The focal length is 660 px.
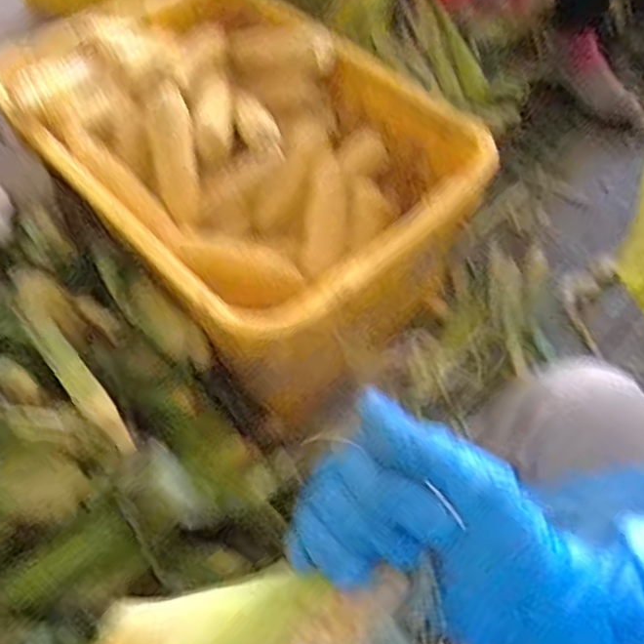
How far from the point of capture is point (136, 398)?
75.2 cm

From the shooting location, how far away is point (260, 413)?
33.89 inches

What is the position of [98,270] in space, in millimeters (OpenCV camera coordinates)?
(-297, -68, 893)

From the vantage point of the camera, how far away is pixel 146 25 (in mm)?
1051

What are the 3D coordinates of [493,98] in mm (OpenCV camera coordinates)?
(340, -443, 1301)

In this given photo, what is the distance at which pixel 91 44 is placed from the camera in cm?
96.2

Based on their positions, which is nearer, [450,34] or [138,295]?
[138,295]

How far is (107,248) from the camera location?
0.899 metres

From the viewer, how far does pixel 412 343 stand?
98.3 centimetres

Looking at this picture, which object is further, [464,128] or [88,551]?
[464,128]

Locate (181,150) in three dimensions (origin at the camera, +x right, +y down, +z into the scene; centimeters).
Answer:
(-18.2, -22.2, 86.8)

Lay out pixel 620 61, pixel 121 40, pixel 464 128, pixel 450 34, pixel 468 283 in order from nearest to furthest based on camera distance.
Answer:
pixel 464 128 → pixel 121 40 → pixel 468 283 → pixel 450 34 → pixel 620 61

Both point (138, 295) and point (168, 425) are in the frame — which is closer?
point (168, 425)

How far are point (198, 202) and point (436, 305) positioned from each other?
0.404 m

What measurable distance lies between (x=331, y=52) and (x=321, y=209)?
255mm

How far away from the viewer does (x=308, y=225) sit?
2.884ft

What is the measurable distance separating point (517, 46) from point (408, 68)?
0.535 m

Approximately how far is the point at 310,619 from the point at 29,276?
76.7cm

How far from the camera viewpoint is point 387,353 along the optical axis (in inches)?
37.79

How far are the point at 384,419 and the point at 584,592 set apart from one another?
4.29 inches

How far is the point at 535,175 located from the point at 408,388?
57.9cm

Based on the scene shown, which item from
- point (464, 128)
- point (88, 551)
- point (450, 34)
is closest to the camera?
point (88, 551)

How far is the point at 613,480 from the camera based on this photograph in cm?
46.8
